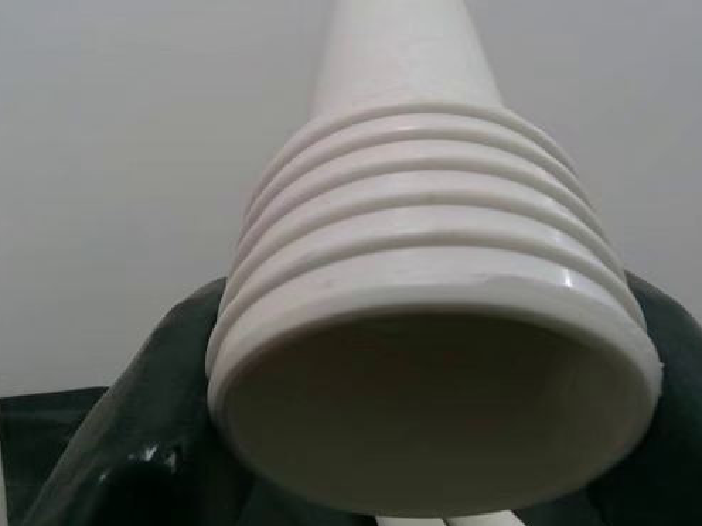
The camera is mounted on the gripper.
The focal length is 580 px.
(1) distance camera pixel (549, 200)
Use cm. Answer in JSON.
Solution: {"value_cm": 6.0}
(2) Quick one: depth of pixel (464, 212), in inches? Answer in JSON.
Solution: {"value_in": 2.2}
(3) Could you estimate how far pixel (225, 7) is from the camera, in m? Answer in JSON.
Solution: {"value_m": 0.418}
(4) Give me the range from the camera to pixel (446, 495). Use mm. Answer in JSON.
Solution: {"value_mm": 73}
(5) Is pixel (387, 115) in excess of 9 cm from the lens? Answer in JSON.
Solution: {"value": false}
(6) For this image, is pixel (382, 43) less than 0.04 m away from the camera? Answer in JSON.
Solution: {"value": false}
